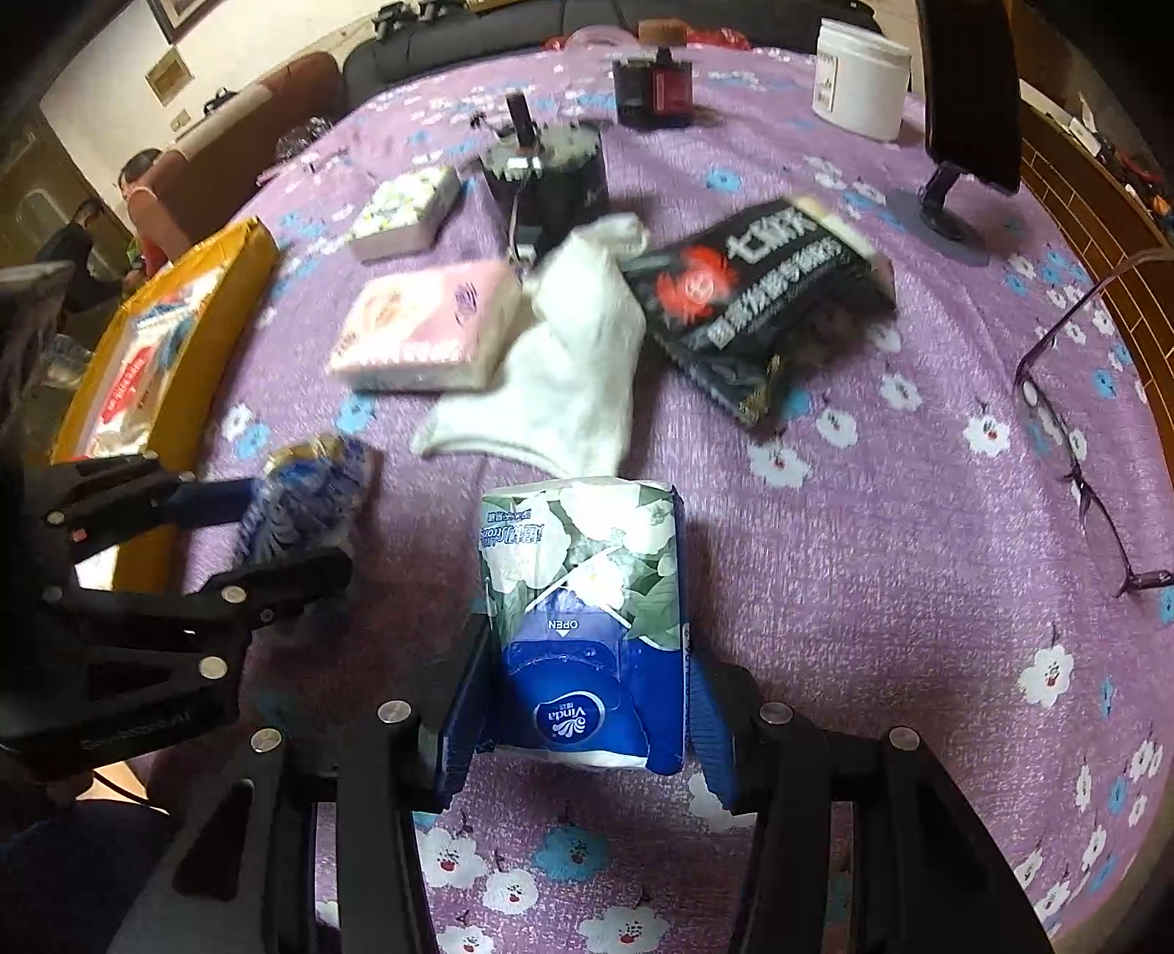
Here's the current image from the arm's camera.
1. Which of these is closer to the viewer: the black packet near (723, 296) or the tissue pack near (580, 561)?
tissue pack
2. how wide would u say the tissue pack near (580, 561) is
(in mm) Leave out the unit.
48
